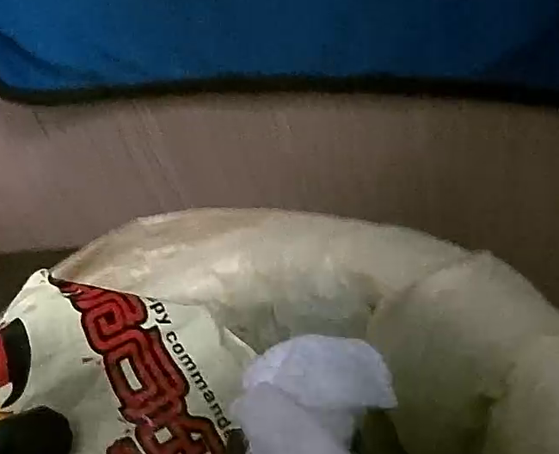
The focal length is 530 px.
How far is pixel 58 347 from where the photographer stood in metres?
0.150

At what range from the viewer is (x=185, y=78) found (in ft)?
0.714

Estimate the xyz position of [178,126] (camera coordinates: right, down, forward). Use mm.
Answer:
(-47, -48, 243)

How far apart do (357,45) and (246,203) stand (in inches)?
4.05

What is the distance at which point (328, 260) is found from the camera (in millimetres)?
191

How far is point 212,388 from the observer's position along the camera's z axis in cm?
17.2

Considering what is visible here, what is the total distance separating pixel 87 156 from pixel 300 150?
119mm

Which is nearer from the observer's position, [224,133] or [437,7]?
[437,7]

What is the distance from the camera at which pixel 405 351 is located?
177 millimetres

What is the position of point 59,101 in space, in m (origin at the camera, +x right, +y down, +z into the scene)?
(-0.106, -0.064, 0.238)

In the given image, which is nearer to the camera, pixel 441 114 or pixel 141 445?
pixel 141 445

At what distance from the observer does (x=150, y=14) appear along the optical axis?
0.199 meters

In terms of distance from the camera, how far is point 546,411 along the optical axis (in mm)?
124

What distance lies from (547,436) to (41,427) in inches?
5.52

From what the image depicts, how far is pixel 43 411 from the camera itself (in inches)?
5.31

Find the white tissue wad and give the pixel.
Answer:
(316, 424)

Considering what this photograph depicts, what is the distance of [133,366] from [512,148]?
6.52 inches

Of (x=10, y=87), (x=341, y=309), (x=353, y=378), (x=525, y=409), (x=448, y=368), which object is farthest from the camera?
(x=10, y=87)

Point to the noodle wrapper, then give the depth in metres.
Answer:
[122,389], 0.156 metres
